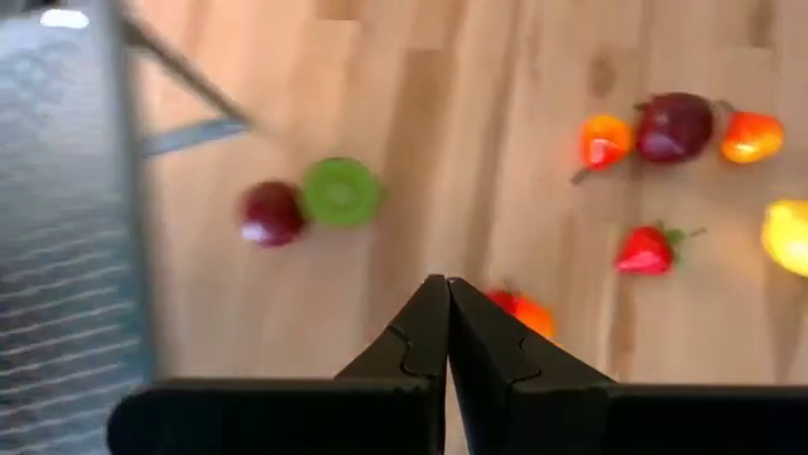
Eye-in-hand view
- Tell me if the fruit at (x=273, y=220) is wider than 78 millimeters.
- No
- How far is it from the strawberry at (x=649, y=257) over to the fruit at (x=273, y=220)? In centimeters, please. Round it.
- 24 centimeters
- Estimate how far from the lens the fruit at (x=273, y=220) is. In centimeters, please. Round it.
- 27 centimeters
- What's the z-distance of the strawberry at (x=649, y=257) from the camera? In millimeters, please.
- 252 millimeters
